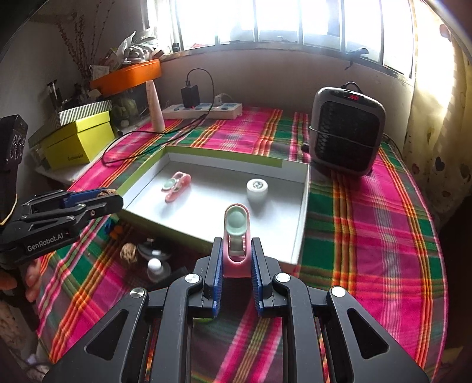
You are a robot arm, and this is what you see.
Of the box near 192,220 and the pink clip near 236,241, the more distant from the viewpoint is the box.
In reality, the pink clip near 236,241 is 1.7cm wide.
